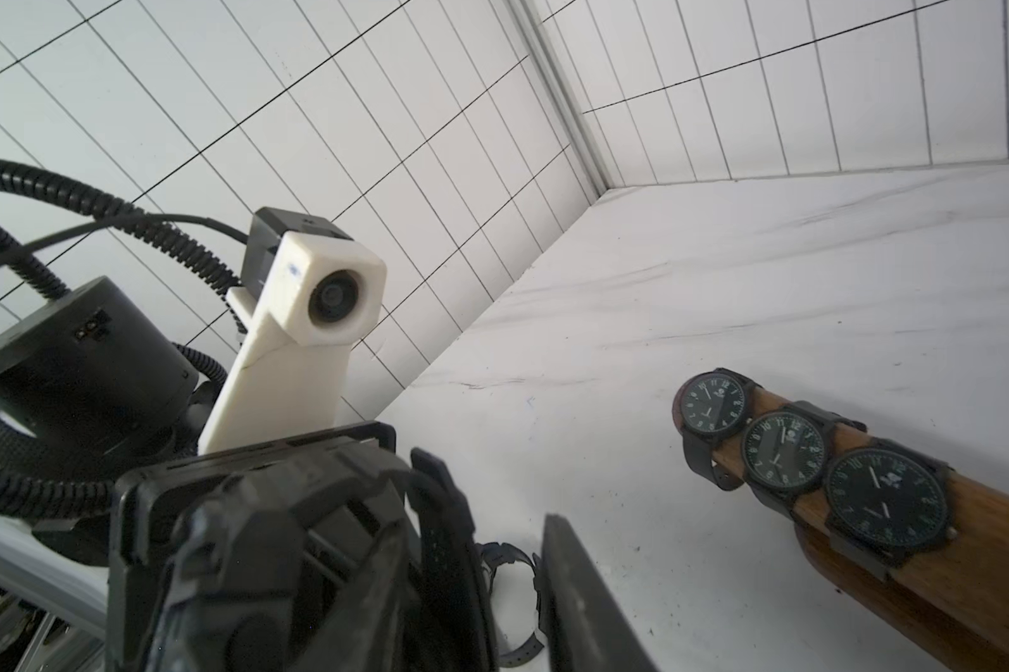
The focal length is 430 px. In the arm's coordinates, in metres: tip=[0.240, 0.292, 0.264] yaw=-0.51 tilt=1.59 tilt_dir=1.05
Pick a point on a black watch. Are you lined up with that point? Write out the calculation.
Black watch: pixel (787, 451)
Where the gripper would land if it went straight down: below the picture
Offset right in the picture ≈ 0.100 m
Offset up in the picture ≈ 0.108 m
Picture right, in the arm's axes = (cos(yaw), sin(yaw)) = (cos(-0.51), sin(-0.51)) = (0.873, -0.488)
Picture up, in the arm's axes = (-sin(yaw), cos(yaw)) = (0.488, 0.873)
Move = offset right * picture right + offset up * picture up = 0.100 * (0.873, -0.488) + 0.108 * (0.488, 0.873) = (0.140, 0.045) m
Goal = tip + move = (0.240, 0.292) + (0.140, 0.045) = (0.380, 0.337) m
Length of the move = sqrt(0.140^2 + 0.045^2) = 0.147 m
Lined up (within 0.02 m)? 0.147 >= 0.02, so no
